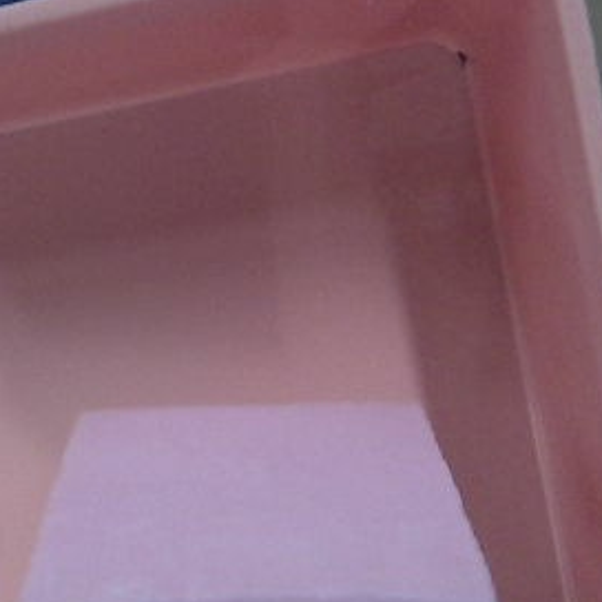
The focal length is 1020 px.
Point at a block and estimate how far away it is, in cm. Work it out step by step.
Location: (253, 572)
Opposite edges: (29, 571), (488, 571)
Apparent span = 488 - 29 = 459 px
Actual span ≈ 5.8 cm
Depth = focal length × actual span / apparent span = 1020 × 5.8 / 459 = 12.9 cm
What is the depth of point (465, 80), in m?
0.256
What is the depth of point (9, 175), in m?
0.283
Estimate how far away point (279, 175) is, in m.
0.267
